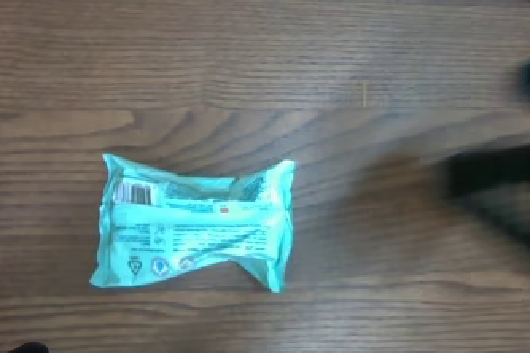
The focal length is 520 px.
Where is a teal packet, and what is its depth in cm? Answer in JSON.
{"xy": [182, 223], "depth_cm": 31.9}
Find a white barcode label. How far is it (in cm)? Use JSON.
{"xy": [132, 191], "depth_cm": 32.1}
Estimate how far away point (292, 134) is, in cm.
36.6
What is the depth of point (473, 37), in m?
0.39
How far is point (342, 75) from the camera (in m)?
0.38
